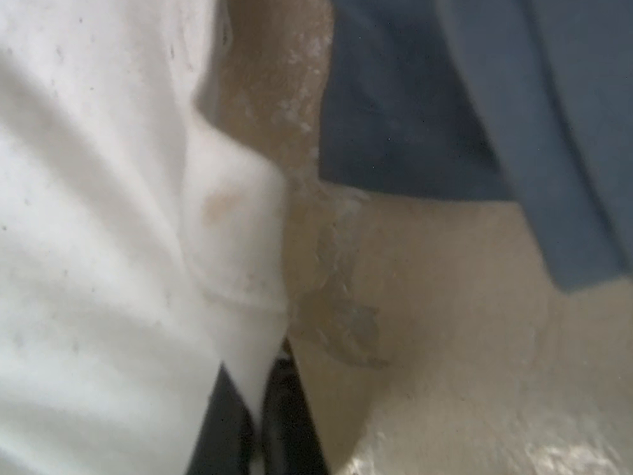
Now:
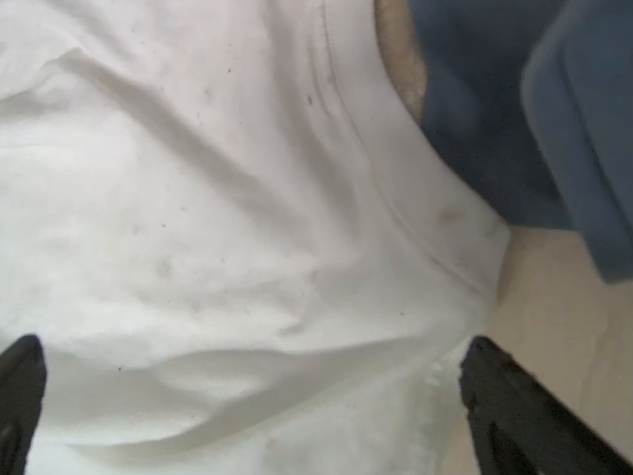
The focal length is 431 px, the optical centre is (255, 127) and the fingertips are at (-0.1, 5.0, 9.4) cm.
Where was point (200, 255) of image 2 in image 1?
[40, 264]
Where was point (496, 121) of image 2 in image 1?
[418, 72]
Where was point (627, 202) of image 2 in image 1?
[600, 172]
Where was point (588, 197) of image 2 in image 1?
[542, 167]
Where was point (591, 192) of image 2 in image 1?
[547, 158]
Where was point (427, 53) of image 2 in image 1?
out of view
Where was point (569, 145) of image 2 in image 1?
[515, 83]
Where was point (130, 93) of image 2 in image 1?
out of view
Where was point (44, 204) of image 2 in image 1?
out of view
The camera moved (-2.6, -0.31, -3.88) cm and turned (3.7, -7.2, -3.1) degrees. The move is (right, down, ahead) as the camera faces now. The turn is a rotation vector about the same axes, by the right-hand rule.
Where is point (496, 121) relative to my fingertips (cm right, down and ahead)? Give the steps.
In image 1: (418, 72)
Lens distortion: small, but non-square pixels can throw off triangulation
Depth ≈ 14.8 cm
Right of the camera = (x − centre x) × depth ÷ focal length = (496 − 255) × 14.8 ÷ 431 = 8.3 cm
Down from the camera = (y − centre y) × depth ÷ focal length = (121 − 127) × 14.8 ÷ 431 = -0.2 cm
Offset = (right, down, depth) − fingertips = (8.3, -0.2, 14.8) − (-0.1, 5.0, 9.4) = (8.4, -5.2, 5.4) cm
Between the fingers? no
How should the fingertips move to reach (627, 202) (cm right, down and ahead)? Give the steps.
In image 1: (600, 172)
Lens distortion: small
Without the rotation = (600, 172) rotated by (-3.7, 7.2, 3.1) degrees = (700, 230)
Shift in x = 700 − 627 = 73 px
Pixels from centre = 700 − 255 = 445 px
Depth = (focal length × move right − pixels from centre × move ahead) ÷ shift = (431 × (-2.6) − 445 × (-3.88)) ÷ 73 = (-1120.6 − (-1726.6)) ÷ 73 = 606 ÷ 73 = 8.3 cm
Right of the camera = (x − centre x) × depth ÷ focal length = (627 − 255) × 8.3 ÷ 431 = 7.2 cm
Down from the camera = (y − centre y) × depth ÷ focal length = (202 − 127) × 8.3 ÷ 431 = 1.4 cm
Offset = (right, down, depth) − fingertips = (7.2, 1.4, 8.3) − (-0.1, 5.0, 9.4) = (7.3, -3.6, -1.1) cm
Between the fingers? no
